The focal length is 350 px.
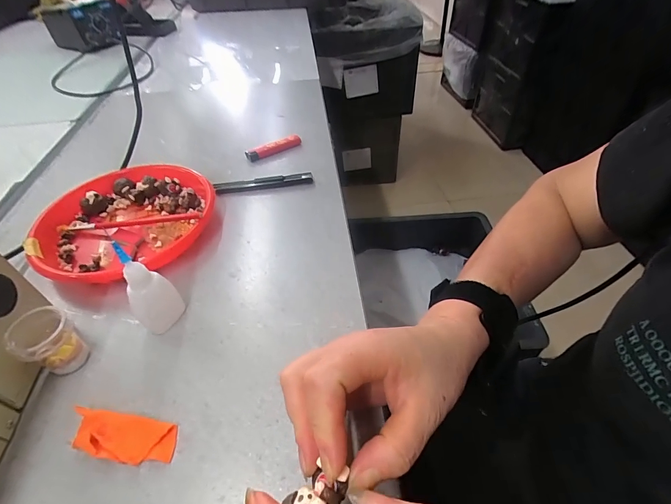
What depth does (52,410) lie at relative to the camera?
0.25 metres

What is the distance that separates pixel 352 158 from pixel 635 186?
1.53m

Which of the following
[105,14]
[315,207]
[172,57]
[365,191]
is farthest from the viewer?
[365,191]

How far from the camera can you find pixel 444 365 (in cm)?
21.1

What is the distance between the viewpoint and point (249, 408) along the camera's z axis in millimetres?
248

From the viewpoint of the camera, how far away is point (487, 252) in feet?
0.98

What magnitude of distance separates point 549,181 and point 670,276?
166 mm

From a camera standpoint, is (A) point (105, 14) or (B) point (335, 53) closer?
(A) point (105, 14)

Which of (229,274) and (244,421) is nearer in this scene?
(244,421)

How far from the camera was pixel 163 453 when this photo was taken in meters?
0.23

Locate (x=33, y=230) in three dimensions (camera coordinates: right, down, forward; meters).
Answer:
(-0.307, -0.021, 0.357)

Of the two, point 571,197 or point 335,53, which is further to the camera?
point 335,53

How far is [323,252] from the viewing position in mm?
356

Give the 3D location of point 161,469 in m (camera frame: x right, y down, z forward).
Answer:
(-0.112, 0.139, 0.224)

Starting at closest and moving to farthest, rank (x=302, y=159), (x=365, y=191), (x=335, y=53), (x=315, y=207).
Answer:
(x=315, y=207) < (x=302, y=159) < (x=335, y=53) < (x=365, y=191)

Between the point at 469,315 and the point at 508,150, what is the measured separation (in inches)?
82.07

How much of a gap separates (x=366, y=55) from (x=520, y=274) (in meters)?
1.48

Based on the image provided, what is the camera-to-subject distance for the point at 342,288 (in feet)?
1.05

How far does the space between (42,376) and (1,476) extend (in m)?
0.07

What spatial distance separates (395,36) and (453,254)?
3.297 feet

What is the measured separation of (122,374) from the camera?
27.2 centimetres

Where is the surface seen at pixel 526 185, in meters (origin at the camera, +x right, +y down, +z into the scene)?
(1.081, -0.375, 1.982)

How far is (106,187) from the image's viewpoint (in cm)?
42.0
